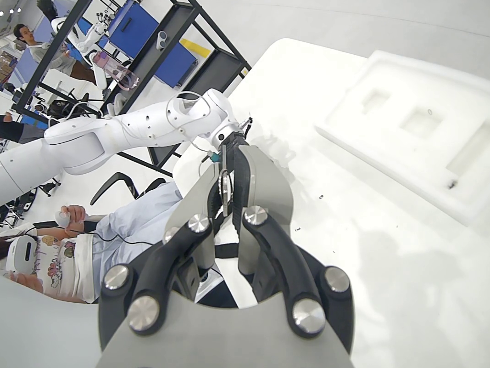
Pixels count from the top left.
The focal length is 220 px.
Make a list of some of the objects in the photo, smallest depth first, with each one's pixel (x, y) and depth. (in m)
white VR headset: [22, 252]; 0.660 m
black chair: [118, 176]; 1.063 m
clear plastic bottle: [125, 79]; 1.069 m

